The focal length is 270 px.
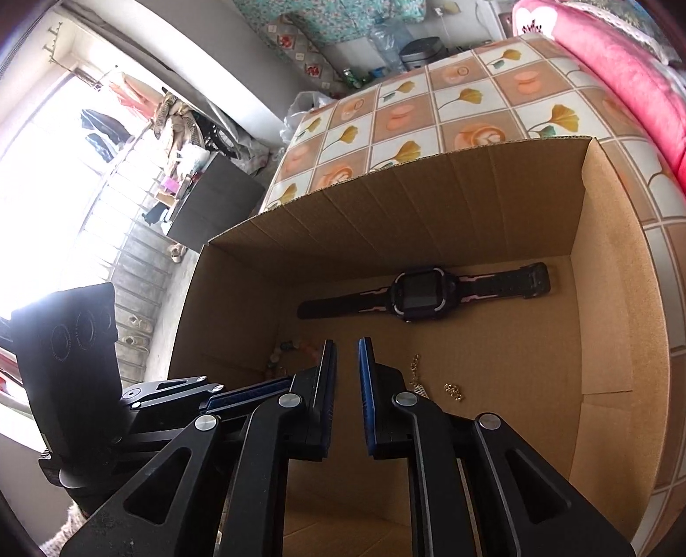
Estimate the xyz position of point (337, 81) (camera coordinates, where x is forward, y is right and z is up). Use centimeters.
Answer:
(145.4, -4.5, 131.8)

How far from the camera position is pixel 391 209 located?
15.5 cm

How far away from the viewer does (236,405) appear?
4.45 inches

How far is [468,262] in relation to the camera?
0.189 metres

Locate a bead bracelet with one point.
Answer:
(292, 346)

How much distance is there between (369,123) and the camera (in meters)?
0.369

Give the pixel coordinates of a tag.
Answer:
[421,390]

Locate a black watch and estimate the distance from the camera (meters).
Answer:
[417,295], 0.196 meters

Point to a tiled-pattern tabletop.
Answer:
(472, 105)

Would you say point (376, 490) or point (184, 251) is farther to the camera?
point (184, 251)

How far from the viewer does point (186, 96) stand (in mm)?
1198

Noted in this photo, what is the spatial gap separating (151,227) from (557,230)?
101.24 inches

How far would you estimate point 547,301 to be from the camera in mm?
148

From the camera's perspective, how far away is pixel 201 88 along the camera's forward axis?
118.6 centimetres

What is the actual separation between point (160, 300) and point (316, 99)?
2020 mm

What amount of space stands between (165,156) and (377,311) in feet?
6.748

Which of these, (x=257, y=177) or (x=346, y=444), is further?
(x=257, y=177)

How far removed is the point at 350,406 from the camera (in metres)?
0.206

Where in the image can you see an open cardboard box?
[612, 275]

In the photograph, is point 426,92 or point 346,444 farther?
point 426,92

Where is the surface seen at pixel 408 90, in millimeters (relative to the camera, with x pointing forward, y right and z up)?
(354, 107, 310)

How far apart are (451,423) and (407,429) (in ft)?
0.048
